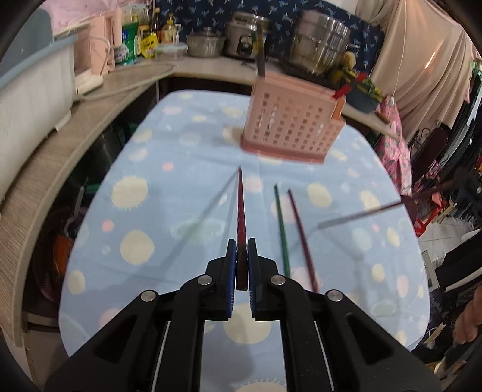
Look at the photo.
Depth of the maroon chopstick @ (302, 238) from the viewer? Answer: roughly 25.3 cm
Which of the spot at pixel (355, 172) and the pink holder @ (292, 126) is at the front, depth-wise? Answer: the pink holder @ (292, 126)
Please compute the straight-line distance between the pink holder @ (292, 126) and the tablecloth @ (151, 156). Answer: roughly 25.5 cm
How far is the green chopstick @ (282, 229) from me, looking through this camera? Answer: roughly 25.5 cm
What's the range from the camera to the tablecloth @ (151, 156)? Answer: roughly 29.6 cm
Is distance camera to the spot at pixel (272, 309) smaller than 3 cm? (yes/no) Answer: no
